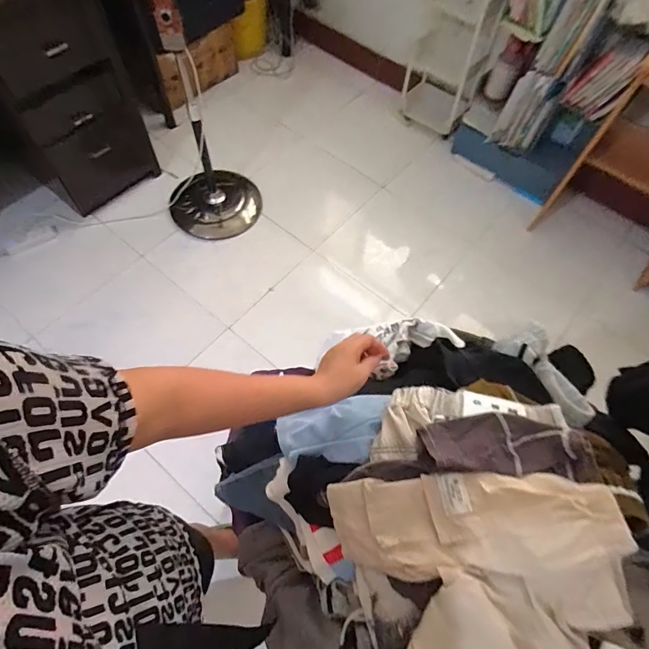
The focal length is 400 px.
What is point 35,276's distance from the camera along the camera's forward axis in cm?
161.1

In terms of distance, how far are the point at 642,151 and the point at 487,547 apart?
5.237 ft

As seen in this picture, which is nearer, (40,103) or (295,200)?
(40,103)

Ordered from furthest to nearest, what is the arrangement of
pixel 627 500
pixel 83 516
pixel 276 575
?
pixel 276 575 → pixel 627 500 → pixel 83 516

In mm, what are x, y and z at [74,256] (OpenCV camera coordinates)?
(-1006, -268, 1627)

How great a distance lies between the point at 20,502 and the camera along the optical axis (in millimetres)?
198

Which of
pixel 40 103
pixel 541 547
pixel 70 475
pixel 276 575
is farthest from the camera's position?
pixel 40 103

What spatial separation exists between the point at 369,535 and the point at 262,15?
2.22 metres

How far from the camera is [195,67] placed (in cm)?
190.2

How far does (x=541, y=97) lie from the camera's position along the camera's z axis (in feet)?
5.21

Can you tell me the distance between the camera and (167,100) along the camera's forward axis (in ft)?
6.98

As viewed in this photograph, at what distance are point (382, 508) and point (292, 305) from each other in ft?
3.77

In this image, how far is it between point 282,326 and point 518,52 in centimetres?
136.9

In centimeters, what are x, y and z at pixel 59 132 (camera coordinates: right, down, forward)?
(-80.7, -58.0, 125.2)

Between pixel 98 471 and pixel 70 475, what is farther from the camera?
pixel 98 471

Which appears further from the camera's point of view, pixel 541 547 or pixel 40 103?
pixel 40 103

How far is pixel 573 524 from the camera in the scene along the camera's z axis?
0.46m

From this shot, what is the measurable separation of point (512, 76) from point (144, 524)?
1949 mm

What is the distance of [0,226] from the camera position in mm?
1575

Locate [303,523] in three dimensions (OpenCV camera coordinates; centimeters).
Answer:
(-3.4, 31.4, 62.1)

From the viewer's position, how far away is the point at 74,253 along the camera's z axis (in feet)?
5.35

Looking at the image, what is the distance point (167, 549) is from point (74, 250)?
1540 mm

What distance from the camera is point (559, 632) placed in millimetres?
460
